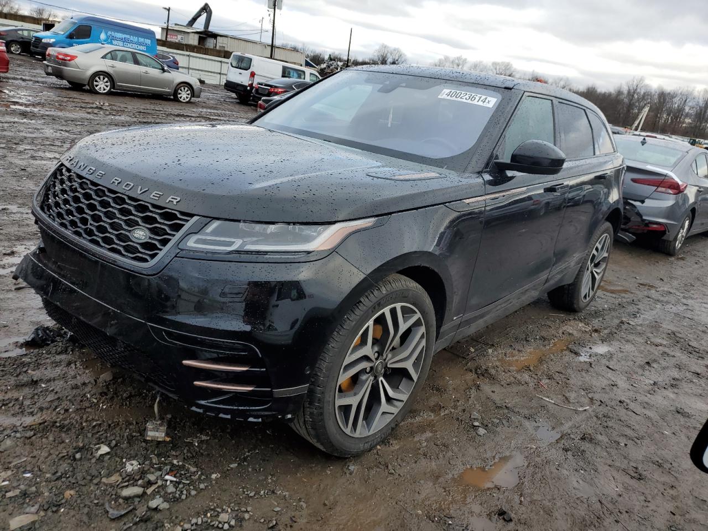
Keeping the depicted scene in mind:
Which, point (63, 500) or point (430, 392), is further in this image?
point (430, 392)

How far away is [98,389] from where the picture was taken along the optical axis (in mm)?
2834

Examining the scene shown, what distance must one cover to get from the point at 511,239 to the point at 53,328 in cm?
276

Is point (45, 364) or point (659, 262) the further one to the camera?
point (659, 262)

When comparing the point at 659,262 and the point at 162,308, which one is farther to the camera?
the point at 659,262

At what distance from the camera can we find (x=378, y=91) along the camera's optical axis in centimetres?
376

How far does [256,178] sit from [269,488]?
130 centimetres

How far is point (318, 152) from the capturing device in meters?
2.91

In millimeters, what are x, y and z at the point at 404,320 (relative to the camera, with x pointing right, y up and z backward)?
(230, -253, -2592)

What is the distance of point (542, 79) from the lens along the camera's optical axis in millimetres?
4801

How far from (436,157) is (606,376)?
83.4 inches

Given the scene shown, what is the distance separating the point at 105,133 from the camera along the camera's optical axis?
9.66 feet

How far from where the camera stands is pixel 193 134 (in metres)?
3.02

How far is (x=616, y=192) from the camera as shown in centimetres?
491

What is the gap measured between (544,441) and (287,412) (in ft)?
5.19

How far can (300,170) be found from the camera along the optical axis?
8.13 ft

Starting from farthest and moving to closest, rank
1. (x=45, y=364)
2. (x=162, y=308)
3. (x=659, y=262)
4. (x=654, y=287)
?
(x=659, y=262) → (x=654, y=287) → (x=45, y=364) → (x=162, y=308)

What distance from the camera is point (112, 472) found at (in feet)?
7.60

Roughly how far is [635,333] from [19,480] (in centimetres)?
464

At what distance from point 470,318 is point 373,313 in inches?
41.0

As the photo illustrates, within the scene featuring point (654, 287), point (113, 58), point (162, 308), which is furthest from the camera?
point (113, 58)

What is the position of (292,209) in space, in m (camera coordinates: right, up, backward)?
(-0.23, 0.21, -2.14)

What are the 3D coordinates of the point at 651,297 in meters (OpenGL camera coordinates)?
(3.25, -0.35, -6.15)
